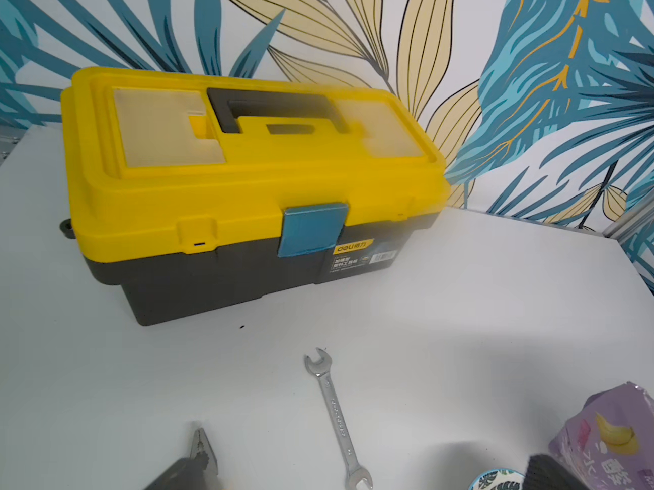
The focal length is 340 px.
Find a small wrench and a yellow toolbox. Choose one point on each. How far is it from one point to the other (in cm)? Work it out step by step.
Small wrench: pixel (318, 369), depth ≈ 38.6 cm
Yellow toolbox: pixel (244, 188), depth ≈ 26.8 cm
Gap across the image ≈ 16.9 cm
Depth gap = 38.6 − 26.8 = 11.8 cm
Distance = √(gap across the image² + depth gap²) = √(16.9² + 11.8²) = 20.6 cm
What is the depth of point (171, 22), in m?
0.399
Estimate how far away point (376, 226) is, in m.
0.375
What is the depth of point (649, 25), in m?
0.487
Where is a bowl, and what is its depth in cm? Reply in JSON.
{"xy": [502, 482], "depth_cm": 34.1}
